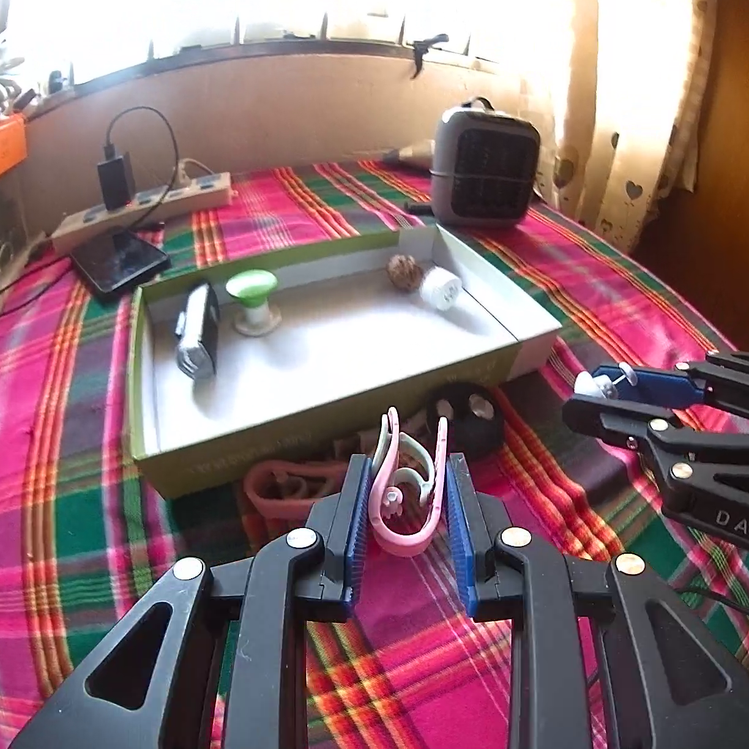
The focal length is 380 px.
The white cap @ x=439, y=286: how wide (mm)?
29 mm
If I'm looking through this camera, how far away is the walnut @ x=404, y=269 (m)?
0.269 m
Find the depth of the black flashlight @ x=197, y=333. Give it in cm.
18.9 cm
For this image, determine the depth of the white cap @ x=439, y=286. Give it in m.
0.255 m
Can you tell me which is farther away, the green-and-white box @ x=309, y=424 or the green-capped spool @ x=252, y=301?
the green-capped spool
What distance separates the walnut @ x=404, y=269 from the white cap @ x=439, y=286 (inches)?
1.3 in
